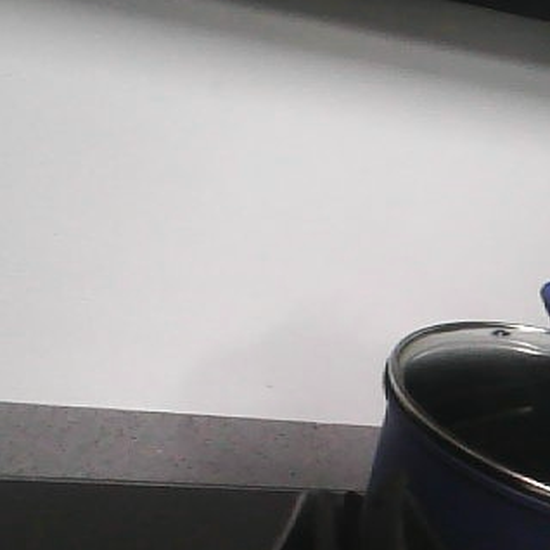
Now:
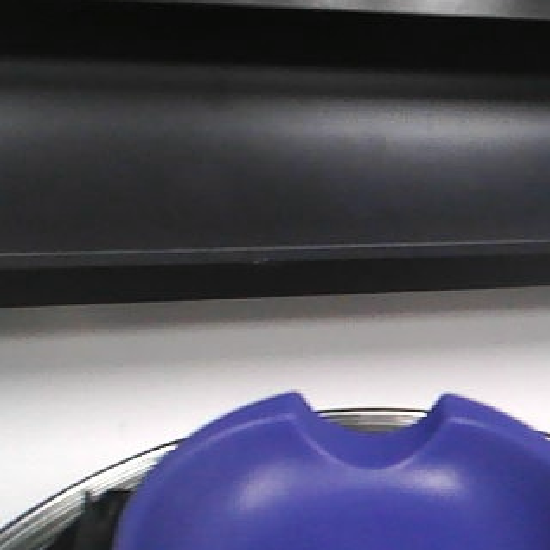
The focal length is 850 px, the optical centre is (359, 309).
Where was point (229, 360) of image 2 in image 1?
[305, 50]
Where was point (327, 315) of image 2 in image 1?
[391, 31]
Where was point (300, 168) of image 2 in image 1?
out of view
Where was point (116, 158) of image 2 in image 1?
out of view
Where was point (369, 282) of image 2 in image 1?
out of view
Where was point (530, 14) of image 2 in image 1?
out of view
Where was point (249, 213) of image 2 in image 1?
out of view
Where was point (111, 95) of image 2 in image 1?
out of view
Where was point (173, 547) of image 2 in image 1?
on the gripper
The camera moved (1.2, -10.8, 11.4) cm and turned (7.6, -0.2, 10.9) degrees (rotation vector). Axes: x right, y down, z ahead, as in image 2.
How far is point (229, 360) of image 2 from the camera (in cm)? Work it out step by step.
Match in image 1: (305, 50)
Lens distortion: small
Without the rotation = (305, 50) rotated by (-7.6, 0.2, -10.9) degrees = (273, 182)
Disparity in y = 182 − 360 = -178 px
Pixels from centre = 182 − 309 = -127 px
Depth = (focal length × move down − pixels from centre × move ahead) / disparity = (850 × (-10.8) − (-127) × 11.4) / (-178) = (-9180 − (-1447.8)) / (-178) = -7732.2 / (-178) = 43.4 cm
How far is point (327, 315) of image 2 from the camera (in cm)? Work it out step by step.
Match in image 1: (391, 31)
Lens distortion: small
Without the rotation = (391, 31) rotated by (-7.6, 0.2, -10.9) degrees = (352, 149)
Disparity in y = 149 − 315 = -166 px
Pixels from centre = 149 − 309 = -160 px
Depth = (focal length × move down − pixels from centre × move ahead) / disparity = (850 × (-10.8) − (-160) × 11.4) / (-166) = (-9180 − (-1824)) / (-166) = -7356 / (-166) = 44.3 cm
